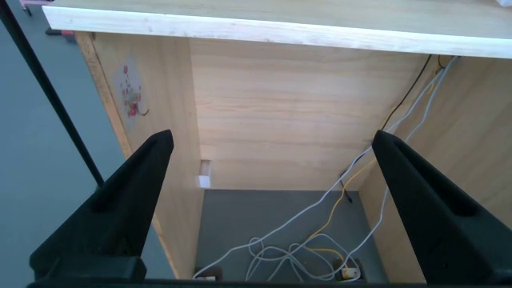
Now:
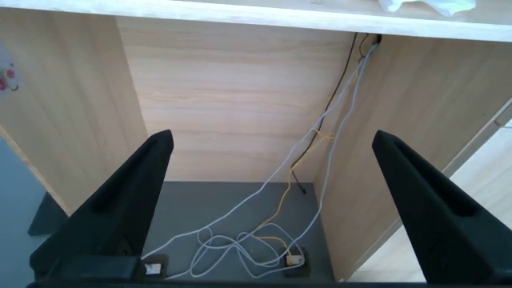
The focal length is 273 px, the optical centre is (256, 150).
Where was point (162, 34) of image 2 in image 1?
[235, 42]
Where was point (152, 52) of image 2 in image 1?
[220, 61]
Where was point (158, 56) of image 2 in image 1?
[225, 65]
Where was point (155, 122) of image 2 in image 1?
[209, 130]
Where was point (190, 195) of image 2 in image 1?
[235, 205]
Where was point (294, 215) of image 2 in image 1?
[344, 225]
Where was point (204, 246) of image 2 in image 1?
[257, 258]
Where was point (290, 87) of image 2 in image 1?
[355, 97]
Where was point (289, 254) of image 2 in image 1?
[345, 267]
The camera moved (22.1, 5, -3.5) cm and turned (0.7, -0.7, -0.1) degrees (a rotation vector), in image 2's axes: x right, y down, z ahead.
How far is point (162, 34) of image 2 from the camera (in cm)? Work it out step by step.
Same point in image 1: (235, 42)
Lens distortion: small
Corrected for the turn = (235, 42) rotated by (-0.7, 0.7, 0.1) degrees = (239, 46)
Parallax in x = 239 - 162 = 77 px
Pixels from centre = 239 - 256 = -17 px
Depth = (focal length × move right - pixels from centre × move ahead) / parallax = (273 × 22.1 - (-17) × (-3.5)) / 77 = (6033.3 - 59.5) / 77 = 5973.8 / 77 = 77.6 cm
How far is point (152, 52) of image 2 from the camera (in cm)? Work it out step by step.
Same point in image 1: (220, 61)
Lens distortion: small
Corrected for the turn = (220, 61) rotated by (-0.7, 0.7, 0.1) degrees = (224, 65)
Parallax in x = 224 - 152 = 72 px
Pixels from centre = 224 - 256 = -32 px
Depth = (focal length × move right - pixels from centre × move ahead) / parallax = (273 × 22.1 - (-32) × (-3.5)) / 72 = (6033.3 - 112) / 72 = 5921.3 / 72 = 82.2 cm
